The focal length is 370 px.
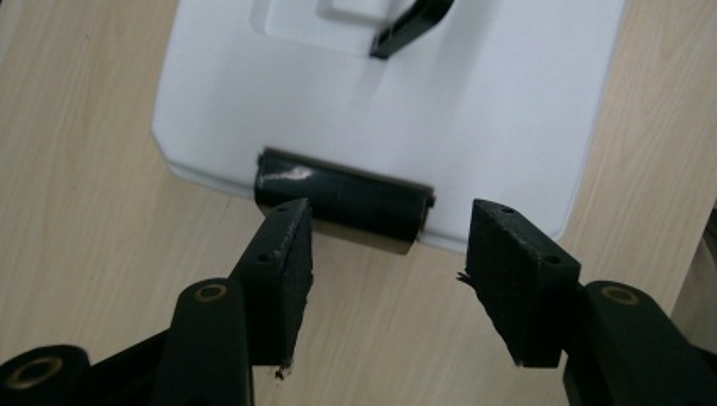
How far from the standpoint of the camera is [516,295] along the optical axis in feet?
0.26

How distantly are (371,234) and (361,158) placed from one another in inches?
1.17

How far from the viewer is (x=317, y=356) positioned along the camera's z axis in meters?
0.29

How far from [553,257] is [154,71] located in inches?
13.21

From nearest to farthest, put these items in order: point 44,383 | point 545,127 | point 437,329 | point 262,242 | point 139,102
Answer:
point 44,383
point 262,242
point 545,127
point 437,329
point 139,102

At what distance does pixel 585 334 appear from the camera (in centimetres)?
6.5

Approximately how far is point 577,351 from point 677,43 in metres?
0.32

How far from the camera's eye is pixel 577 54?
139 mm

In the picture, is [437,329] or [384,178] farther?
[437,329]

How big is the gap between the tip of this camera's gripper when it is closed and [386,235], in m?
0.03

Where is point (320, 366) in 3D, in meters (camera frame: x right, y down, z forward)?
(-0.030, 0.128, 0.287)

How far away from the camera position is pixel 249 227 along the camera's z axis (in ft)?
0.97

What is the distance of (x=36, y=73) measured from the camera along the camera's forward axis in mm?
316

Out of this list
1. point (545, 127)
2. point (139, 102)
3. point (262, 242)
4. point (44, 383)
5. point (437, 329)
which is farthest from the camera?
point (139, 102)

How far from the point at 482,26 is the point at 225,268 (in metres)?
0.25

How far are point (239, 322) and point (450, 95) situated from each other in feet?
0.37

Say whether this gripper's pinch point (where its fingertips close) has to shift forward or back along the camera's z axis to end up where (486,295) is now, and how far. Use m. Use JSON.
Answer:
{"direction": "back", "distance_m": 0.022}

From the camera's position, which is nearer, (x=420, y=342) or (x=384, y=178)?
(x=384, y=178)

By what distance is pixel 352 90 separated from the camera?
0.14 metres

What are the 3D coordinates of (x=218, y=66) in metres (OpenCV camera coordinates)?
(-0.056, -0.055, 0.148)

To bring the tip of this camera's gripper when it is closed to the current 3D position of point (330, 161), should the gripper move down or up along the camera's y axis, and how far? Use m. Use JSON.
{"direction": "up", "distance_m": 0.024}

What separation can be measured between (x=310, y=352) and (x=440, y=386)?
0.10 meters

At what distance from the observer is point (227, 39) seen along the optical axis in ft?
0.48

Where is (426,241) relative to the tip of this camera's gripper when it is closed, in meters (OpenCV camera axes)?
(0.017, 0.007, 0.032)

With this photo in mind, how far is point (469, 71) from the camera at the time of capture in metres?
0.14

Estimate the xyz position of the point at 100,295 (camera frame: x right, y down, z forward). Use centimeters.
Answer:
(-21.6, 7.7, 30.5)

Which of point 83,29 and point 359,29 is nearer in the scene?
point 359,29
